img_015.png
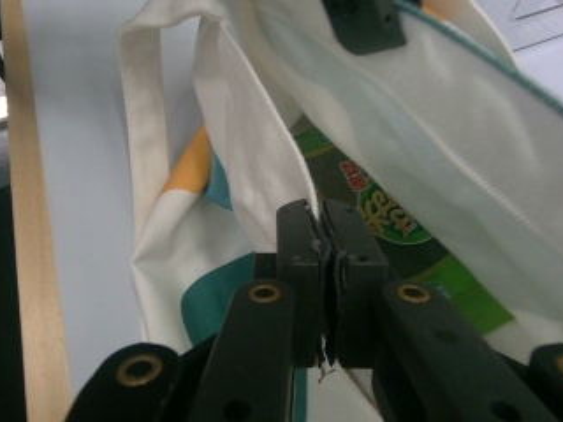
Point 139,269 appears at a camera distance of 21.0 cm.
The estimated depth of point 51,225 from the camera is 24.8 cm.
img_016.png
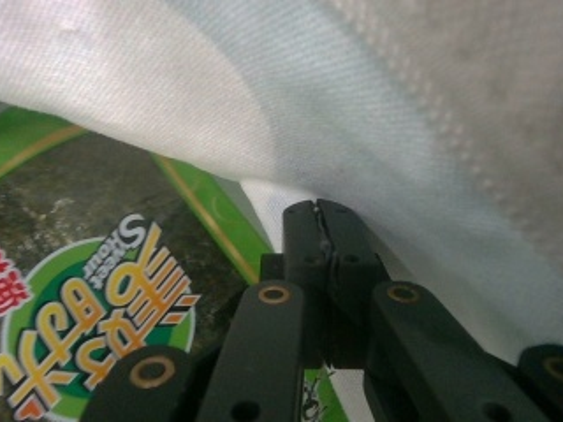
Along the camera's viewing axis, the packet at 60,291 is 10.9 cm out.
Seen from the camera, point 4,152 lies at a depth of 11.4 cm.
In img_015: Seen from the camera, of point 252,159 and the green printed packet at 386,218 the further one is the green printed packet at 386,218.
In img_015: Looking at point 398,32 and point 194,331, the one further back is point 194,331.
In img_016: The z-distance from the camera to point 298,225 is 9.0 cm.
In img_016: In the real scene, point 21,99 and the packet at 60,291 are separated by 5.3 cm, point to point.
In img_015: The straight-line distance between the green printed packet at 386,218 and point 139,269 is 14.0 cm.
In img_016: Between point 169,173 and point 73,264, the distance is 3.9 cm.
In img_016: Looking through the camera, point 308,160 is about 8.9 cm away.
